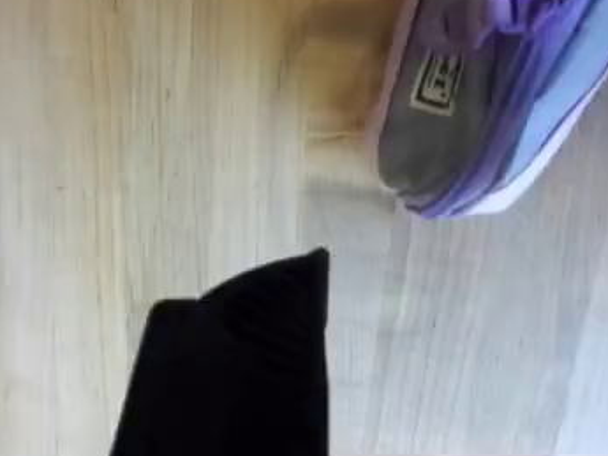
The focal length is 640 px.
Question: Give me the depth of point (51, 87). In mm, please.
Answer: 339

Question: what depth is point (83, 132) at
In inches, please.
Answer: 13.3

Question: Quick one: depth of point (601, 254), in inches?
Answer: 10.8

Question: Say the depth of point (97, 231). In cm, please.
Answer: 35.0

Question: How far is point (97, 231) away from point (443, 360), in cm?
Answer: 19.4

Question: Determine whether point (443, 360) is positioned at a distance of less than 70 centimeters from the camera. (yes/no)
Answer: Yes

